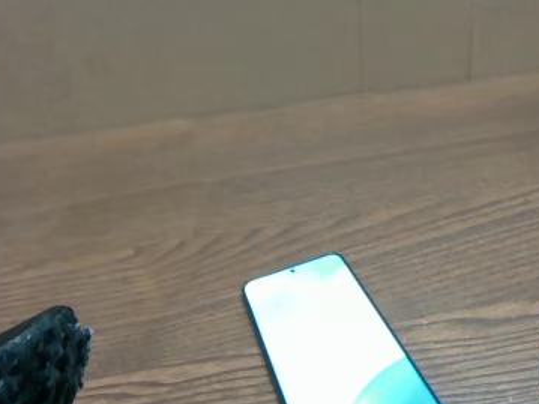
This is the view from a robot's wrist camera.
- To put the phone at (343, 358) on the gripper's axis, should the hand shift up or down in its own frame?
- Move down.
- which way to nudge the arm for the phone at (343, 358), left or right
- Right, that's it.
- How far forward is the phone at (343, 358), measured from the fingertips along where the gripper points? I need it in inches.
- 5.1 in ahead.
